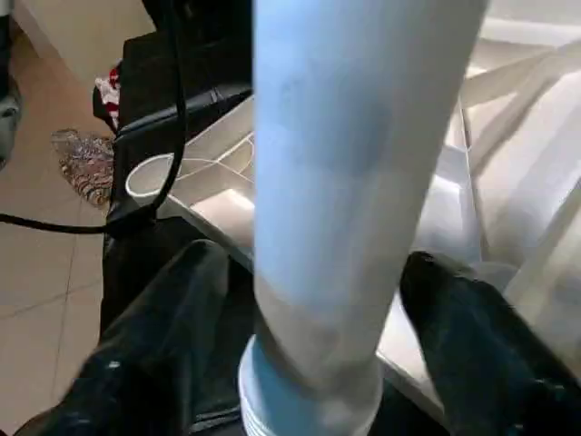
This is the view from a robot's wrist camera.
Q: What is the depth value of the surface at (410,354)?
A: 194 mm
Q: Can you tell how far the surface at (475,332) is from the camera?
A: 72 mm
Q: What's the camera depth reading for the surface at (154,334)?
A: 70 mm
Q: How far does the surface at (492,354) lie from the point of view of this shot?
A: 67 mm
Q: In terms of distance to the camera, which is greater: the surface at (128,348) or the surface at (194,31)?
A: the surface at (194,31)
